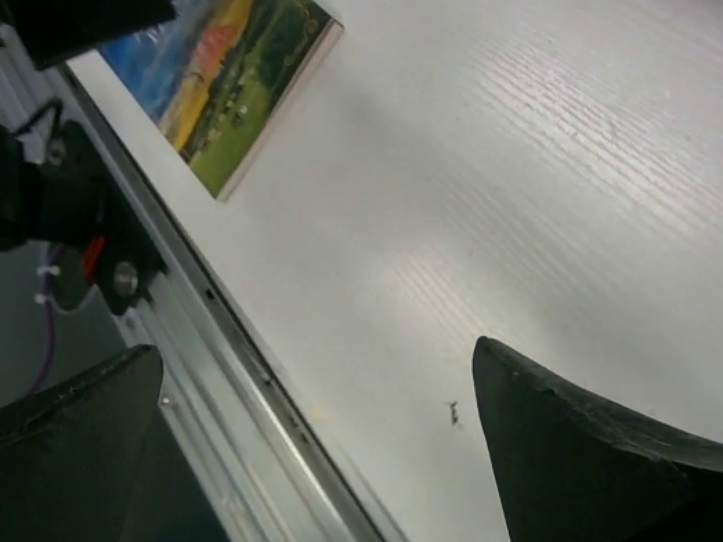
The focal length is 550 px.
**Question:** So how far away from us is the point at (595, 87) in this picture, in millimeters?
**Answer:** I'd estimate 265 millimetres.

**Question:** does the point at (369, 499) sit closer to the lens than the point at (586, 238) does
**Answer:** nope

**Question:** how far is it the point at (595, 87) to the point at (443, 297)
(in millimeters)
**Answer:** Estimated: 126 millimetres.

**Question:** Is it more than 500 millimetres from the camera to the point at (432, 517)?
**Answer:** nope

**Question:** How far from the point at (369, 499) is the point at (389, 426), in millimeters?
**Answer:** Somewhere around 46 millimetres.

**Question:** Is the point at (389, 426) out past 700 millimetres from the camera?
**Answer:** nope

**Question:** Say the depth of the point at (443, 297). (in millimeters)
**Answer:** 298 millimetres.

